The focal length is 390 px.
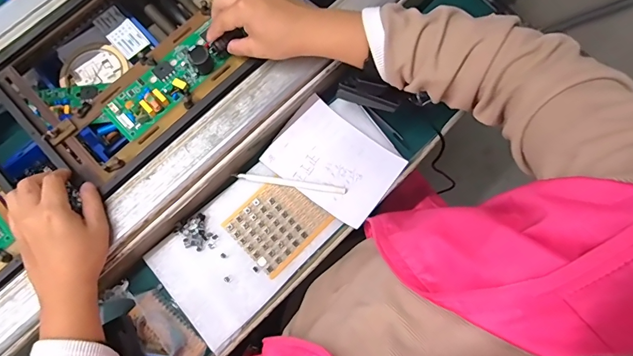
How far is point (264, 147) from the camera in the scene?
45.2cm

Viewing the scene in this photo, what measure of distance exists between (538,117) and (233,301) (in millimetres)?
345

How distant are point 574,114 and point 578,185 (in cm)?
7.4

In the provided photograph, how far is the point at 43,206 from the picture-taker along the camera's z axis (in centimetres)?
32.9

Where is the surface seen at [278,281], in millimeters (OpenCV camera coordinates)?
(-44, 117, 434)

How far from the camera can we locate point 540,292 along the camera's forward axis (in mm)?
217

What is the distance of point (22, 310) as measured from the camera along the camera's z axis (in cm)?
35.9

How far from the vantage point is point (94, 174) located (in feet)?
1.329

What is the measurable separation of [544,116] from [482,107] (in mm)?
74

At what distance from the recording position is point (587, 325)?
0.197 m

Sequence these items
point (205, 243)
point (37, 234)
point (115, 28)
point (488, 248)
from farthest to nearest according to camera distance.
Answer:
point (115, 28), point (205, 243), point (37, 234), point (488, 248)

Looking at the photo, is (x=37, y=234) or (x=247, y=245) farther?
(x=247, y=245)

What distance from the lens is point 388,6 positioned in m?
0.378

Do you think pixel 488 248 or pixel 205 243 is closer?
pixel 488 248

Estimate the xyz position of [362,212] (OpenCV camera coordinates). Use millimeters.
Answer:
(52, 39, 446)

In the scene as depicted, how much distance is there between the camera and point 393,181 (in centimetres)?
46.1

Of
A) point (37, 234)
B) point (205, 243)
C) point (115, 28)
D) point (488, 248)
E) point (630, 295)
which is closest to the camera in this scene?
point (630, 295)

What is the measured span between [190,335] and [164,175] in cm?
18.2

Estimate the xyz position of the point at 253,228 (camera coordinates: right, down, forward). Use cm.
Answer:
(-7.4, 5.8, 44.4)

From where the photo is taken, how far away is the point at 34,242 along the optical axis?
32.8cm

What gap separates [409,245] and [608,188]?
141 mm

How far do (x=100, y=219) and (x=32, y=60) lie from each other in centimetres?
32.1

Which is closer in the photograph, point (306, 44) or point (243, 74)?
point (306, 44)
